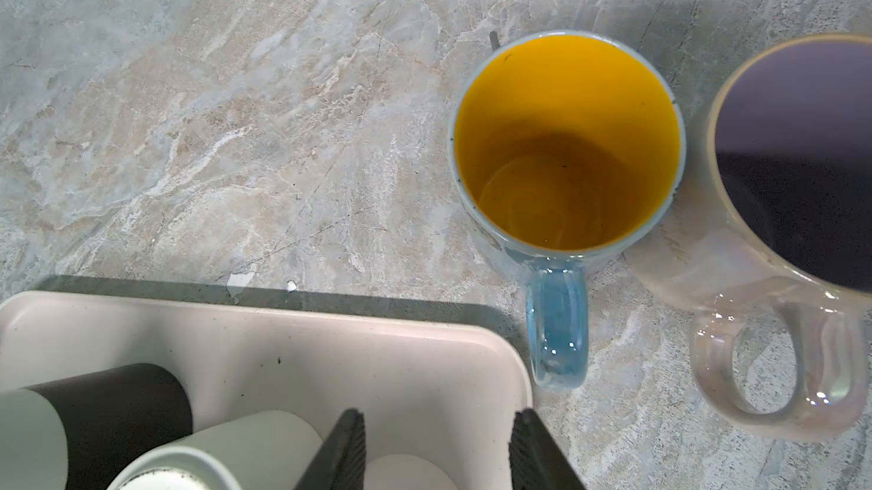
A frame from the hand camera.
The left-right offset of the purple-lined mug at (845, 163) with respect to the end effector is 7.0 in right.
Ignoring sideways offset, the purple-lined mug at (845, 163) is ahead of the fingertips along the approach axis by 3.8 in.
From the hand camera's perspective, the purple-lined mug at (845, 163) is offset from the gripper centerline by 1.0 in up.
